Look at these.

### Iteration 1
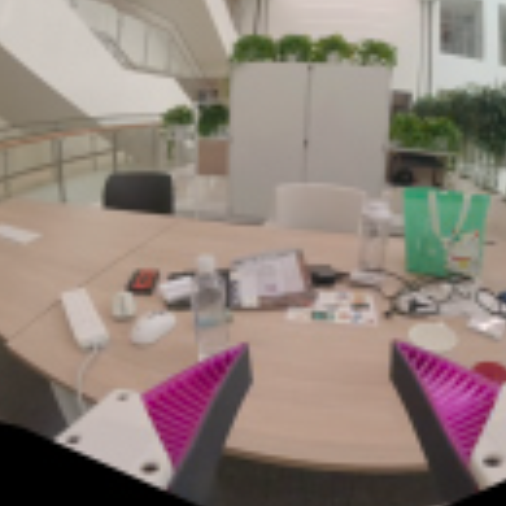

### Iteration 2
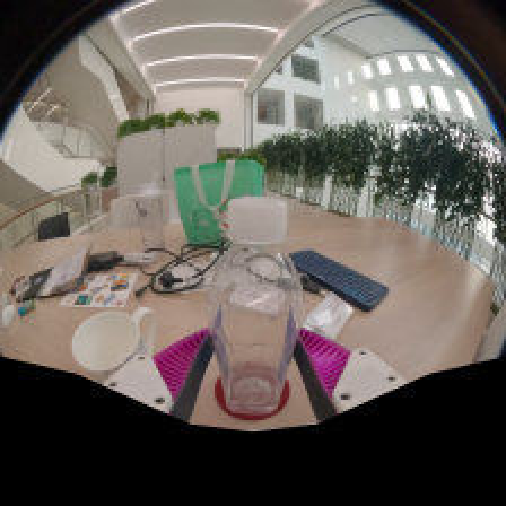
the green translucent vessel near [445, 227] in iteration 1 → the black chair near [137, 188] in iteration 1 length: 1.62 m.
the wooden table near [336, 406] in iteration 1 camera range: 0.51 m.
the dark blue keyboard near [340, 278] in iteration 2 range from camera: 0.41 m.
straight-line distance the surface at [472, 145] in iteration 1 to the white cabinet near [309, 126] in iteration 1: 2.73 m.
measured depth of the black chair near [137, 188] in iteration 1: 1.88 m.
